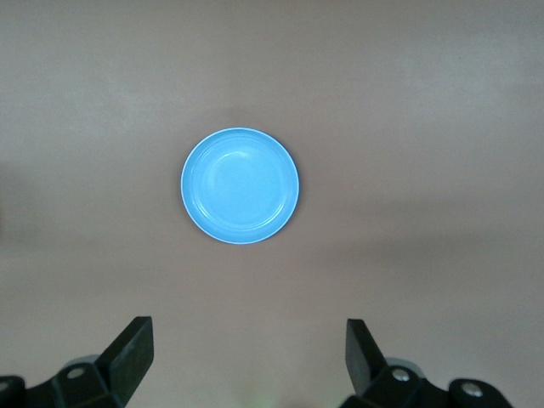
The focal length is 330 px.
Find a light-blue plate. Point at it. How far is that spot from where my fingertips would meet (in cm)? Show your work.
Where the fingertips would meet: at (252, 325), depth ≈ 16.4 cm
Light-blue plate: at (239, 174), depth ≈ 56.8 cm
Forward = object depth − fingertip depth = 56.8 − 16.4 = 40.4 cm
Right of the fingertips ≈ -4.9 cm
Down from the fingertips ≈ -11.3 cm
Distance = √(forward² + right² + down²) = √(40.4² + (-4.9)² + (-11.3)²) = 42.2 cm
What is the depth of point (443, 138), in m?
0.57
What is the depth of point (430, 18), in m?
0.53
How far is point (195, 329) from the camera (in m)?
0.63
